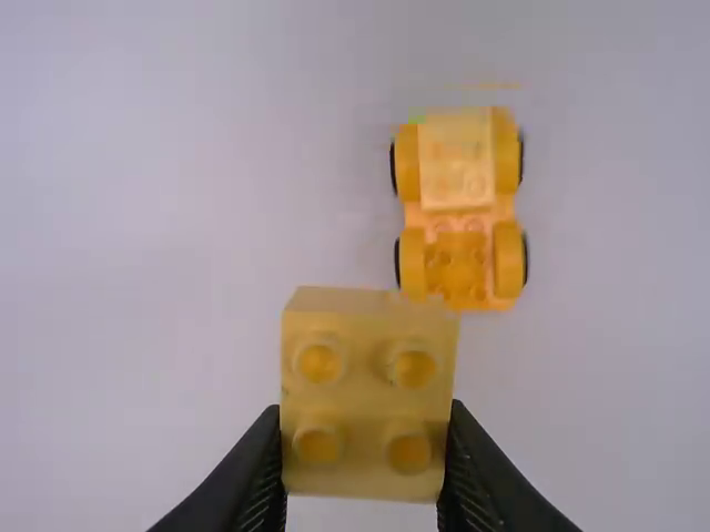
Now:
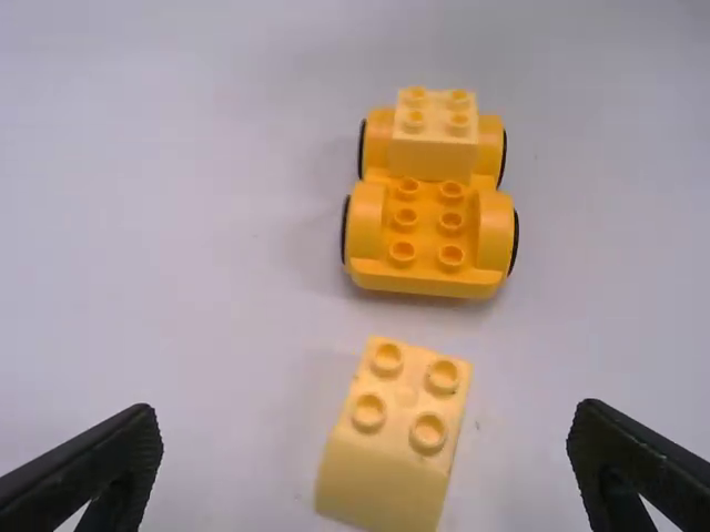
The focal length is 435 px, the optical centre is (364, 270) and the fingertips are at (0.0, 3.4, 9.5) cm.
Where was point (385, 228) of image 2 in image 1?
[429, 268]
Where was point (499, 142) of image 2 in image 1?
[516, 157]
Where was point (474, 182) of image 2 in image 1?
[494, 204]
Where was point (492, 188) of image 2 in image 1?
[509, 207]
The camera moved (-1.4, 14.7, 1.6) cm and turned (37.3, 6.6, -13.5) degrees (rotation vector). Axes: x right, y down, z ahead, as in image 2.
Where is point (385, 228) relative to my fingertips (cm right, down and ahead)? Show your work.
Match in image 1: (429, 268)
Lens distortion: small
With the camera's turn undone = (429, 268) rotated by (-37.3, -6.6, 13.5) degrees = (345, 608)
Disparity in y = 608 − 228 = 380 px
Pixels from centre = 608 − 270 = 338 px
Depth = (focal length × move down − pixels from centre × move ahead) / disparity = (435 × 14.7 − 338 × 1.6) / 380 = (6394.5 − 540.8) / 380 = 5853.7 / 380 = 15.4 cm
Right of the camera = (x − centre x) × depth / focal length = (385 − 364) × 15.4 / 435 = 0.7 cm
Down from the camera = (y − centre y) × depth / focal length = (228 − 270) × 15.4 / 435 = -1.5 cm
Offset = (right, down, depth) − fingertips = (0.7, -1.5, 15.4) − (0.0, 3.4, 9.5) = (0.7, -4.9, 5.9) cm
Is that point where the fingertips would close? no
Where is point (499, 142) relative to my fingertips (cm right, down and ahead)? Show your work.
Match in image 1: (516, 157)
Lens distortion: small
With the camera's turn undone = (516, 157) rotated by (-37.3, -6.6, 13.5) degrees = (457, 485)
Disparity in y = 485 − 142 = 343 px
Pixels from centre = 485 − 270 = 215 px
Depth = (focal length × move down − pixels from centre × move ahead) / disparity = (435 × 14.7 − 215 × 1.6) / 343 = (6394.5 − 344) / 343 = 6050.5 / 343 = 17.6 cm
Right of the camera = (x − centre x) × depth / focal length = (499 − 364) × 17.6 / 435 = 5.5 cm
Down from the camera = (y − centre y) × depth / focal length = (142 − 270) × 17.6 / 435 = -5.2 cm
Offset = (right, down, depth) − fingertips = (5.5, -5.2, 17.6) − (0.0, 3.4, 9.5) = (5.5, -8.6, 8.1) cm
Is that point where the fingertips would close? no
